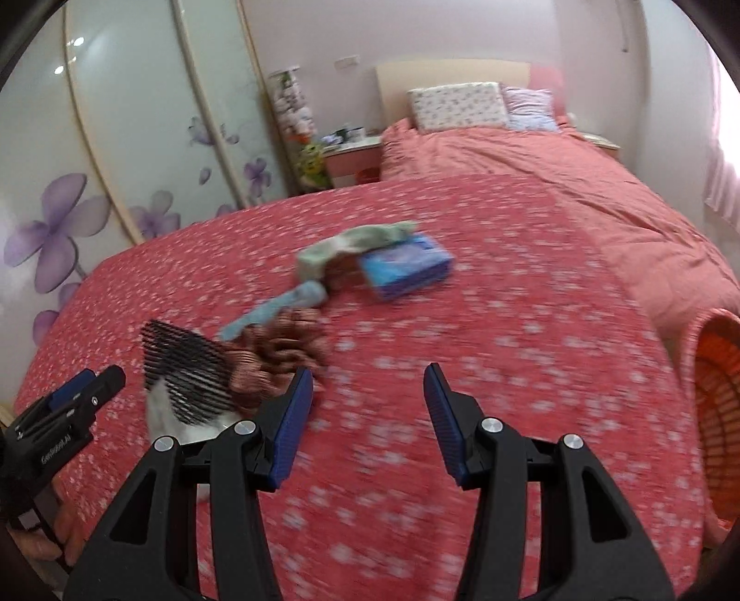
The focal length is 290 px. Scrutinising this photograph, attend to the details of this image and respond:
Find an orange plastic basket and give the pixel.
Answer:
(715, 398)

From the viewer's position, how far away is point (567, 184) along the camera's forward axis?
89.4cm

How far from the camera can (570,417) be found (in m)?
0.135

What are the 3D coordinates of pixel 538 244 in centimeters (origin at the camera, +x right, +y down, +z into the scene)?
(17.5, -5.9, 25.7)

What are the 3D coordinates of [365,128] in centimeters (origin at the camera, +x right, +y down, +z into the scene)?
(-4.1, -133.2, 190.6)

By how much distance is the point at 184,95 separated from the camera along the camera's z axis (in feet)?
3.025

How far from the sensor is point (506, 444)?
0.065 m

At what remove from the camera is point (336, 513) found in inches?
4.93

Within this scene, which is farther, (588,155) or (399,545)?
(588,155)

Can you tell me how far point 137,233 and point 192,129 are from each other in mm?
694

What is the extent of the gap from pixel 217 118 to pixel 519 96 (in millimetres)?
2003

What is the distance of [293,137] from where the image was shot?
1841 millimetres

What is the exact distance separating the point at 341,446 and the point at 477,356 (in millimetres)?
107

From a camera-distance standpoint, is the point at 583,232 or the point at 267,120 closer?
the point at 583,232

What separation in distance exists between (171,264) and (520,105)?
2.212m

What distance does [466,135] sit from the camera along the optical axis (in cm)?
147.3

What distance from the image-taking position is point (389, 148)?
1.469 meters

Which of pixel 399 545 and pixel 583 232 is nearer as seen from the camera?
pixel 399 545
